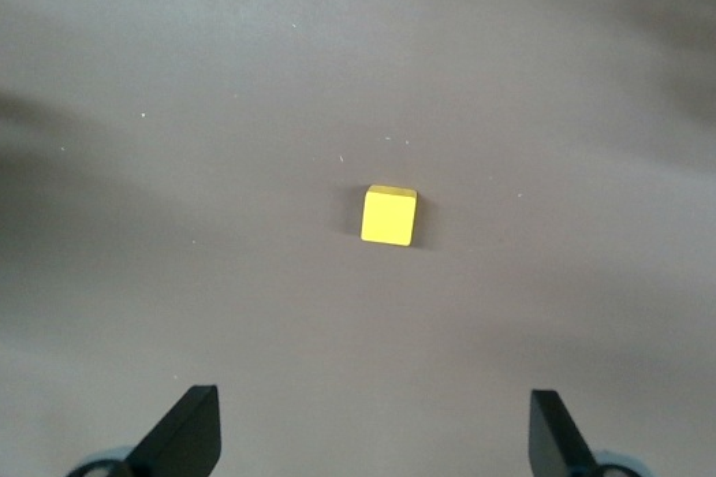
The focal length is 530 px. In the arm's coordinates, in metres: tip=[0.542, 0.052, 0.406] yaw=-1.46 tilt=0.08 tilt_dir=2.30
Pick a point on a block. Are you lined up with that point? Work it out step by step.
Block: pixel (387, 216)
Spot straight below the gripper: (426, 203)
Gap right in the picture ≈ -0.037 m
Gap up in the picture ≈ -0.006 m
Picture right, in the arm's axes = (cos(yaw), sin(yaw)) = (cos(-1.46), sin(-1.46)) = (0.111, -0.994)
Picture up, in the arm's axes = (-sin(yaw), cos(yaw)) = (0.994, 0.111)
Move = gap right × picture right + gap up × picture up = -0.037 × (0.111, -0.994) + (-0.006) × (0.994, 0.111) = (-0.010, 0.036) m
New position = tip + move = (0.542, 0.052) + (-0.010, 0.036) = (0.532, 0.088) m
Length of the move = √((-0.010)² + 0.036²) = 0.037 m
Lined up (within 0.02 m)? 0.037 ≥ 0.02, so no
